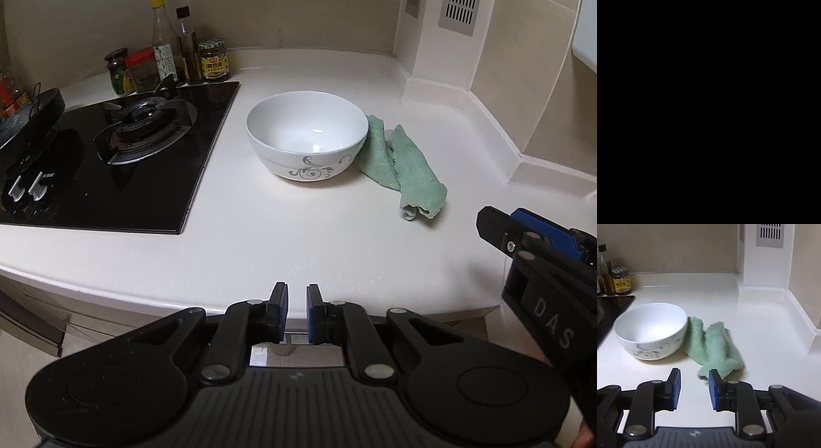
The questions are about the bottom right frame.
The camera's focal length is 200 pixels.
<question>Would you mind estimating how wide the bowl at pixel column 651, row 330 is, in mm? Digits only.</question>
<answer>145</answer>
<question>How far away does the bowl at pixel column 651, row 330 sit from the point where this was shot, in mm? Digits only.</question>
<answer>429</answer>
